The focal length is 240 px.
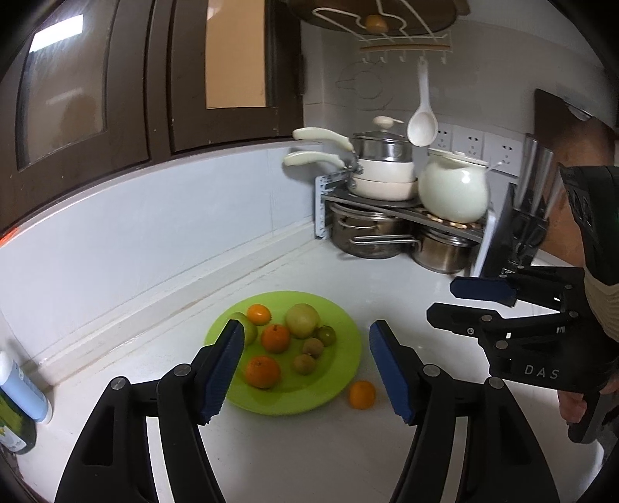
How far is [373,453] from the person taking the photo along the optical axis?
18.6cm

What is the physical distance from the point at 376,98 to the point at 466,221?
0.369 metres

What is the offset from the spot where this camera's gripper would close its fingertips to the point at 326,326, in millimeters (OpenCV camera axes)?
(27, 54, 194)

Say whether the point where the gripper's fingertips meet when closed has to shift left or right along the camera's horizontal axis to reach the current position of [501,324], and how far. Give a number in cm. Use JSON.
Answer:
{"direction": "right", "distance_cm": 10.9}

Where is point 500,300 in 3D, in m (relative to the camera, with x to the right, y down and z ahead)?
(0.152, 0.030, 0.140)

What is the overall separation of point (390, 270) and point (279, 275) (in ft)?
0.792

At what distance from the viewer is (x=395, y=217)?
47.3cm

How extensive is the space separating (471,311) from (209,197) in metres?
0.408

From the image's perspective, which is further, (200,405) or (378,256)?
(378,256)

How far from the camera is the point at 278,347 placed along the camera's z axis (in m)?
0.301

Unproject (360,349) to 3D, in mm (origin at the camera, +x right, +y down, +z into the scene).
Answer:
(71, 115, 297)

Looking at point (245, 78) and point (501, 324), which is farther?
point (245, 78)

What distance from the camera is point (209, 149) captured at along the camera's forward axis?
1.317 feet

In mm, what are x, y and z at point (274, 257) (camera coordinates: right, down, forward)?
(-74, -11, 538)

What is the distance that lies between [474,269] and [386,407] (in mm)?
307

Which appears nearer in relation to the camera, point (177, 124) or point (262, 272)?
point (177, 124)

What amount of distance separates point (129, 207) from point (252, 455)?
0.369m

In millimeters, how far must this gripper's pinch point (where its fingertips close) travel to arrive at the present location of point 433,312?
89

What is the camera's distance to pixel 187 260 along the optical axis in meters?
0.390

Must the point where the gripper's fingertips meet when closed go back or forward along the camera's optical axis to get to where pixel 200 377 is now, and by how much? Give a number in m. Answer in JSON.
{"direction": "back", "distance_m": 0.057}

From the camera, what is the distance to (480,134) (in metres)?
0.401

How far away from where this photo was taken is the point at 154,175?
292 millimetres

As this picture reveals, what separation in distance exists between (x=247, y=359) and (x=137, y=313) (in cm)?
21.2

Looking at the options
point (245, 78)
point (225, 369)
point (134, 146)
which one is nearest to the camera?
point (225, 369)

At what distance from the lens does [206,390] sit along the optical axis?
0.068 meters

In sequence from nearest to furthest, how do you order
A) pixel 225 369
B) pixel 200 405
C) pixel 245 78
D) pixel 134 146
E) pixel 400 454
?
pixel 200 405
pixel 225 369
pixel 400 454
pixel 134 146
pixel 245 78

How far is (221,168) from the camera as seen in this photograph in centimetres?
37.9
